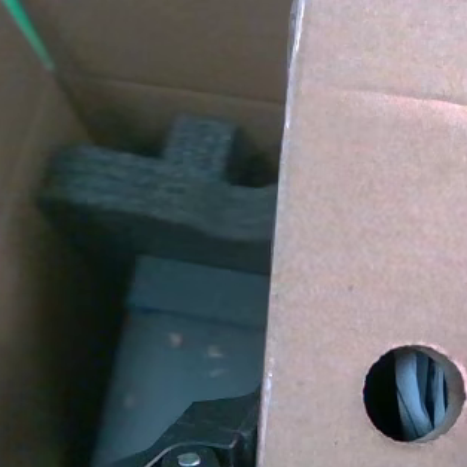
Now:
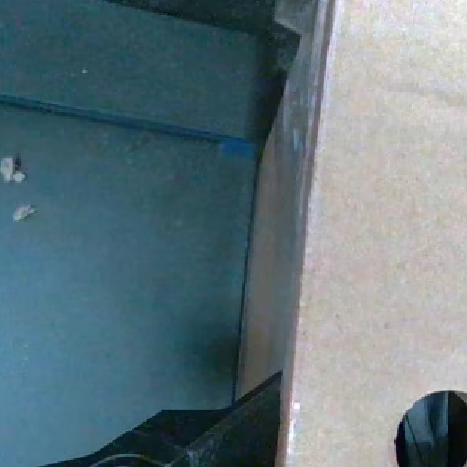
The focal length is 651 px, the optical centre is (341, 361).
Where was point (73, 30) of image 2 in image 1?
[251, 287]
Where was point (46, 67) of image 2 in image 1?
[237, 304]
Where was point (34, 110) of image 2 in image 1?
[229, 323]
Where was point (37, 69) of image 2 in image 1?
[233, 304]
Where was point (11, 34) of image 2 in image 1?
[223, 290]
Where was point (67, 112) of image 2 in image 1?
[244, 324]
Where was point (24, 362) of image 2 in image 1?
hidden
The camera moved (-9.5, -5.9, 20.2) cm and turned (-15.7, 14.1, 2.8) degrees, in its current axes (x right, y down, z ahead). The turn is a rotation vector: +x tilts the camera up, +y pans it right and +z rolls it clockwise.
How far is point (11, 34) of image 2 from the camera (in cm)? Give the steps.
Same point in image 1: (223, 290)
Lens distortion: too large to triangulate
Estimated depth: about 23.2 cm
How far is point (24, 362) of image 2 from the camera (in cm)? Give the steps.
Same point in image 1: hidden, so can't triangulate
Estimated depth: about 26.1 cm
